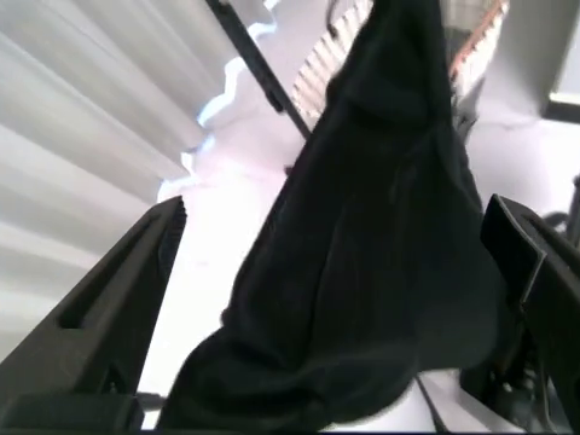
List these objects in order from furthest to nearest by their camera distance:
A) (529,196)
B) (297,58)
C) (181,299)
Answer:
(297,58)
(181,299)
(529,196)

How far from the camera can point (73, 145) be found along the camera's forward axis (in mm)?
1104

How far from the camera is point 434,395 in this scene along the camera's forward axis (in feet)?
3.21

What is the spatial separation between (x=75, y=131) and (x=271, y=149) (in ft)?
2.15

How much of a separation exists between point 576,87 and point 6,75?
1.42m

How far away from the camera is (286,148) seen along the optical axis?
1.47m

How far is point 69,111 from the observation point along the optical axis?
1076mm

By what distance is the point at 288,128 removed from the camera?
1501mm

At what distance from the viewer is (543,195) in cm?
108.0

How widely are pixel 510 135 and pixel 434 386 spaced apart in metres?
0.77

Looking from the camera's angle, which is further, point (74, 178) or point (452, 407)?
point (74, 178)

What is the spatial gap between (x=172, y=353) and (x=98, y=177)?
61.7 centimetres

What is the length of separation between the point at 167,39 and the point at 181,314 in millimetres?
920

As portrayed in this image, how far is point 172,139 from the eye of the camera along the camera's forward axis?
54.23 inches

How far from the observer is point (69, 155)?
1101mm

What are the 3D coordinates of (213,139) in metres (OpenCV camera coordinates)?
(-0.295, -0.302, 1.531)

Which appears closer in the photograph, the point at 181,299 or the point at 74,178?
the point at 74,178

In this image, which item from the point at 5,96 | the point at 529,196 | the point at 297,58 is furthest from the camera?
the point at 297,58

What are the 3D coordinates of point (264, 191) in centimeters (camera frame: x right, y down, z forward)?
(-9.2, -9.4, 143.6)

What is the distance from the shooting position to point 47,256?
1113 mm

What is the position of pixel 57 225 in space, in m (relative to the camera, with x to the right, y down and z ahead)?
(-0.657, 0.022, 1.123)

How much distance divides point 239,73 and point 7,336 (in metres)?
1.19
